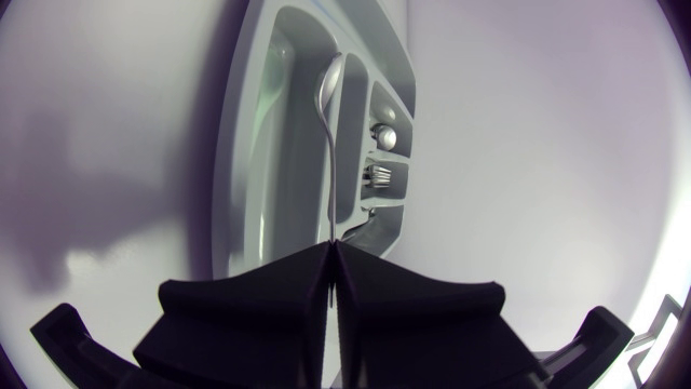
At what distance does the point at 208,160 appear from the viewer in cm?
11.5

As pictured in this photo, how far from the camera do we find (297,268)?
70 mm

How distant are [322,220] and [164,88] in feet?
0.386

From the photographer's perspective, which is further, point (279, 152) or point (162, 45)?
point (279, 152)

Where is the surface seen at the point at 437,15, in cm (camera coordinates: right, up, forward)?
(31.3, 51.0, 57.8)

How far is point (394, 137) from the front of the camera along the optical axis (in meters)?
0.391

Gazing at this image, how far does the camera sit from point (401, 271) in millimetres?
61

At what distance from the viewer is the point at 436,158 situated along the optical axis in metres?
0.636

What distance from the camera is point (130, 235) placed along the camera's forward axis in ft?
0.249

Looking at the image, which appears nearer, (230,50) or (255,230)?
(230,50)

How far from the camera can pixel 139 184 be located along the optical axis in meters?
0.080

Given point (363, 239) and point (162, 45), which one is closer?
point (162, 45)

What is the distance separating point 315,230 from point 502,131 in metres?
0.640

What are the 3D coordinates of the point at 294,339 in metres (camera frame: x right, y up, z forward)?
(-0.007, -0.026, 0.035)

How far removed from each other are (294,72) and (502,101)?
645mm

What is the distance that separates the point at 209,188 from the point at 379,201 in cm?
25.2

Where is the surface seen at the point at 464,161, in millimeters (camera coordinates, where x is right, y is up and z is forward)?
(353, 56, 605)

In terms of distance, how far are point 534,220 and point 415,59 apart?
0.587 meters

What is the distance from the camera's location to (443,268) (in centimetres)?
65.0

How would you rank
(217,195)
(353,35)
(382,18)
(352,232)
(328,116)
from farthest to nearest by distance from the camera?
(352,232), (353,35), (382,18), (328,116), (217,195)

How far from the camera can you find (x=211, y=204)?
11.9 cm

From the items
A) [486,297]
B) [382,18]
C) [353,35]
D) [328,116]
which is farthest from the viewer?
[353,35]

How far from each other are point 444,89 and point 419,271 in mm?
540
